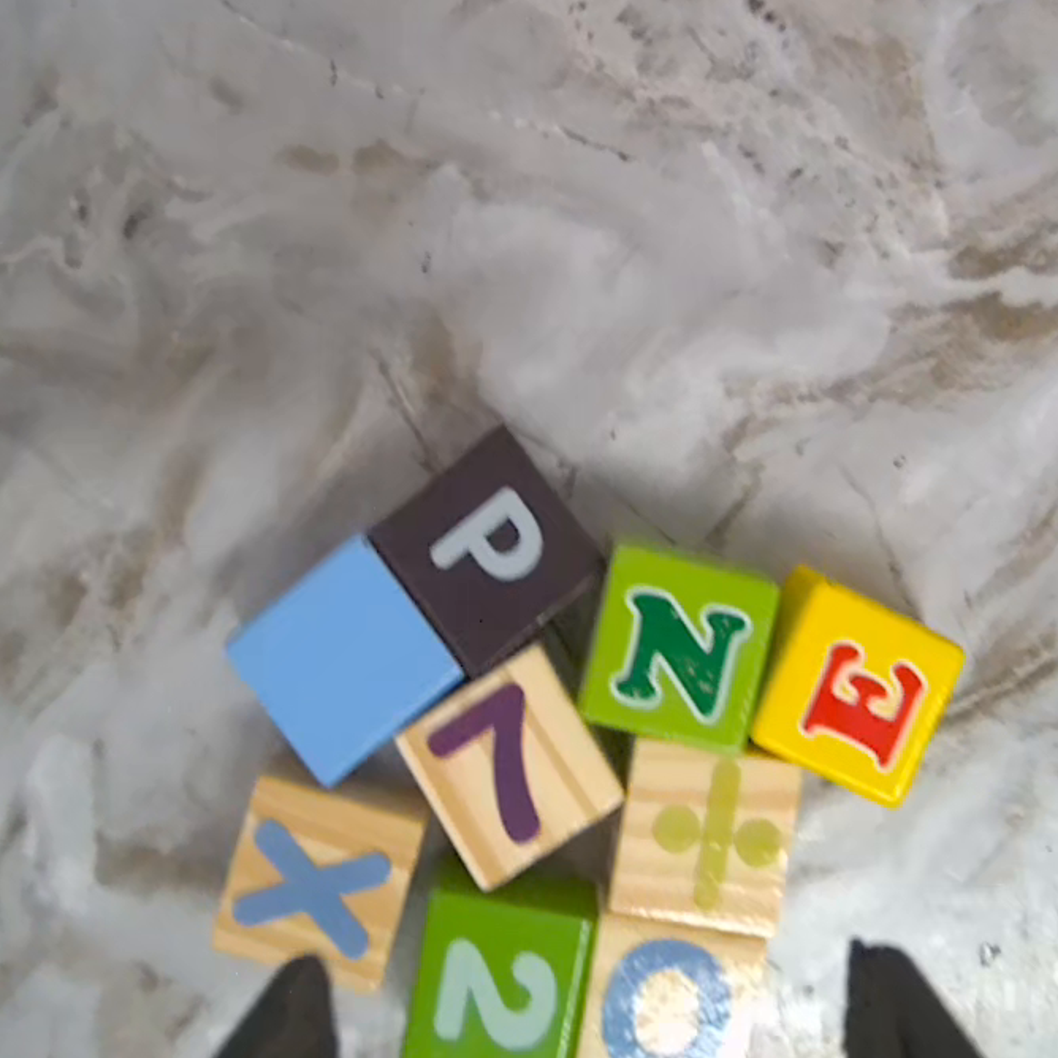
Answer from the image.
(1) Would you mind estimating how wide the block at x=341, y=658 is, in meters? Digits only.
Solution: 0.030
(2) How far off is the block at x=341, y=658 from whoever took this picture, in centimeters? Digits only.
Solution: 18.1
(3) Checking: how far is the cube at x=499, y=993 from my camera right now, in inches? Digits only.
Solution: 7.2
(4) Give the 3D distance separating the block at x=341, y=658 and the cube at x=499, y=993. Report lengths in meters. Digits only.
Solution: 0.060
